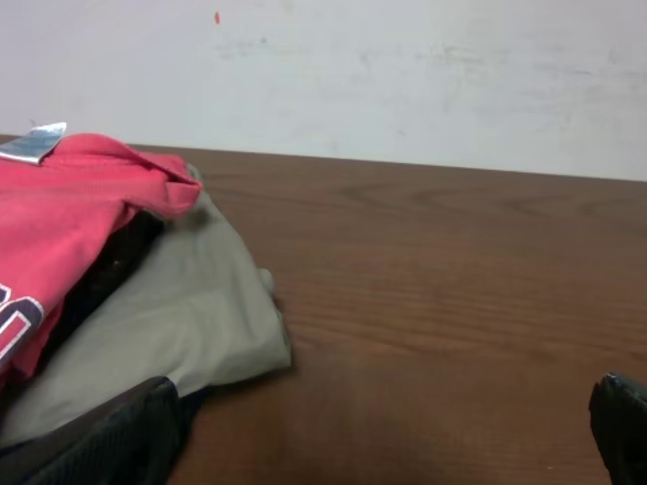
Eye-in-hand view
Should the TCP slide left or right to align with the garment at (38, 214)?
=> From what I can see, left.
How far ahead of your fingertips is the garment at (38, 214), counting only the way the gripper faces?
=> Estimated 12.4 centimeters.
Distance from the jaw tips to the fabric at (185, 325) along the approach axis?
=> Close to 11.8 centimeters.
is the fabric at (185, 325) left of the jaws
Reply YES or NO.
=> YES.
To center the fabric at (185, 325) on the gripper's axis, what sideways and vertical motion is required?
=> You'd move 10.7 centimeters to the left and 6.9 centimeters down.
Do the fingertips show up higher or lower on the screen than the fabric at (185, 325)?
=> The fingertips are lower in the picture.
